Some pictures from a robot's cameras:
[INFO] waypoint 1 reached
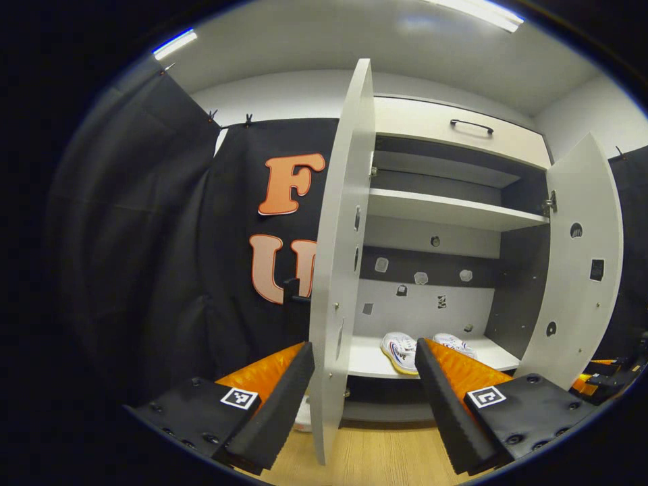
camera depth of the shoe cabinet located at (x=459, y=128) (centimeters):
38.6
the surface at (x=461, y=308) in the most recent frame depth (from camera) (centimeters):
60.3
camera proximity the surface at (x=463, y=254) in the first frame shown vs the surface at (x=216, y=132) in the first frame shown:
surface at (x=463, y=254) in the first frame shown
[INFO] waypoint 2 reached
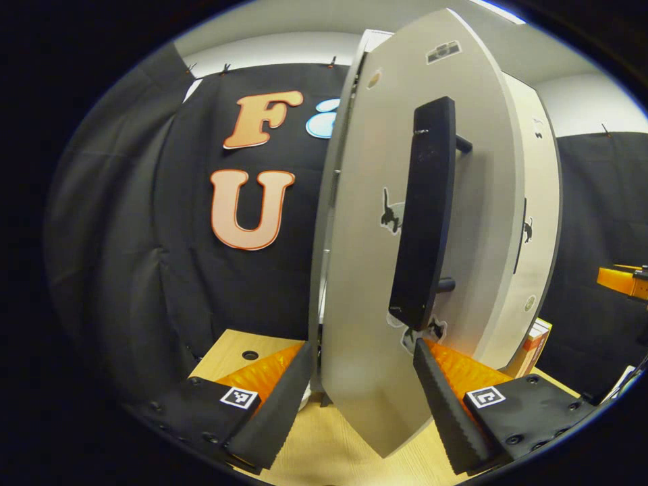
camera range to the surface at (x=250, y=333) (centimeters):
76.4
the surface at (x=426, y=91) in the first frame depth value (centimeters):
90.9
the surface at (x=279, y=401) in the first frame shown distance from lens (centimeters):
7.4
